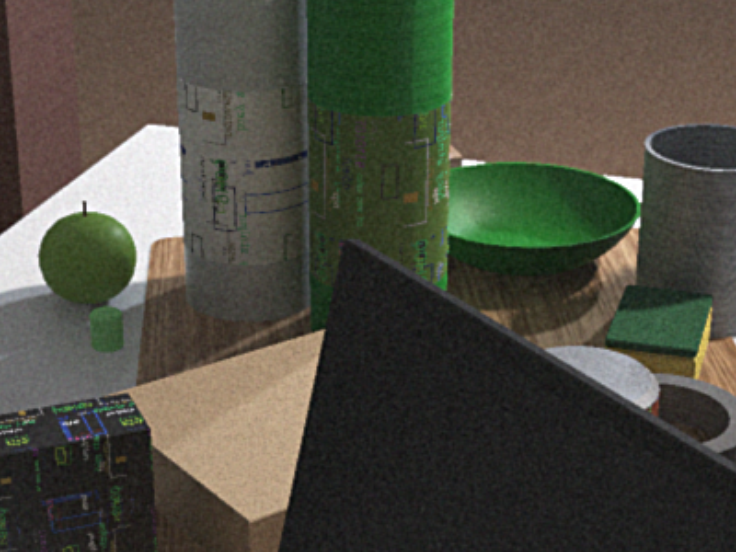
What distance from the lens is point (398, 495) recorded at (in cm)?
71.3

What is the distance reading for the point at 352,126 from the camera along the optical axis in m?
1.059

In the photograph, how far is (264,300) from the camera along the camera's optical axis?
45.37 inches

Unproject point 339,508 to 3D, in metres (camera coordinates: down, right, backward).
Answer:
(0.098, -0.012, -0.747)

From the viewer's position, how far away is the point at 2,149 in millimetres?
2603

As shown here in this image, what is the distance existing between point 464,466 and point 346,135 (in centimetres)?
41.7

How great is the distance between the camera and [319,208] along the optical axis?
1.098 m

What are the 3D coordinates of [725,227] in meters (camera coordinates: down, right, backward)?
(-0.031, 0.224, -1.106)

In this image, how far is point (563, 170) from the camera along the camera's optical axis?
1309 millimetres

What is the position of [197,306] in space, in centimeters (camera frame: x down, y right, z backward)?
(2.0, -11.1, -116.9)

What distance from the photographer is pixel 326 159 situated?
3.537 ft

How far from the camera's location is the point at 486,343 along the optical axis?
2.198ft

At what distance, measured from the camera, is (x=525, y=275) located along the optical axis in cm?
120.8
